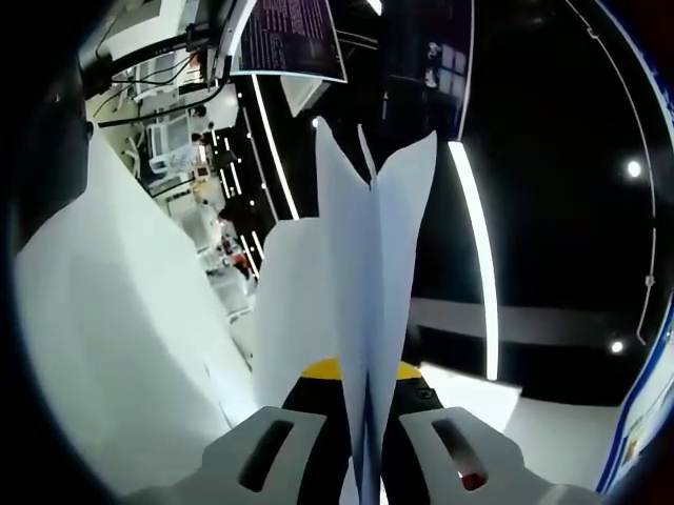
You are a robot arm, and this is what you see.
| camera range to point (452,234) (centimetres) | 228 |
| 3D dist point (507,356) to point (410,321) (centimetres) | 161 |
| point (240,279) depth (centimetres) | 228 |
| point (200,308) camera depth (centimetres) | 36 |
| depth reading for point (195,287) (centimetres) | 41 |
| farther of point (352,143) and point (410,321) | point (410,321) |
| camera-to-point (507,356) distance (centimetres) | 213 |
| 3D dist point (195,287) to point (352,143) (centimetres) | 279 |
